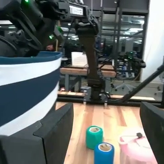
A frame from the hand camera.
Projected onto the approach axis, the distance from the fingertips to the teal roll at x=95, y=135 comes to 24.1 centimetres.
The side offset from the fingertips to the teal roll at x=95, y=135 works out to 1.1 centimetres left.
